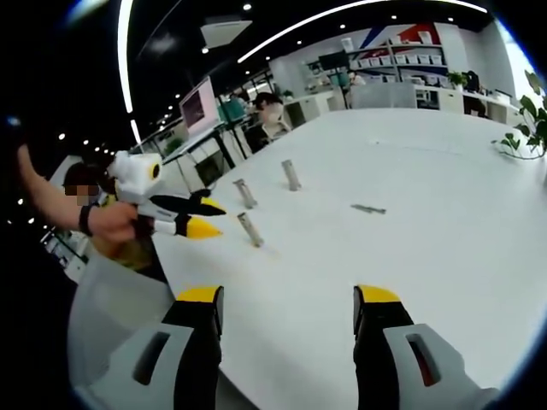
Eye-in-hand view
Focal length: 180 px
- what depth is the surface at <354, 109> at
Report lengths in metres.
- about 0.929 metres
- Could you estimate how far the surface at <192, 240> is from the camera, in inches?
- about 14.5 inches
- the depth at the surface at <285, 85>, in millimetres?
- about 4426 millimetres
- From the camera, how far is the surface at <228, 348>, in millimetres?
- about 157 millimetres
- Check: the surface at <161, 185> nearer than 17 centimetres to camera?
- no
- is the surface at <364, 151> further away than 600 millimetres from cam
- no
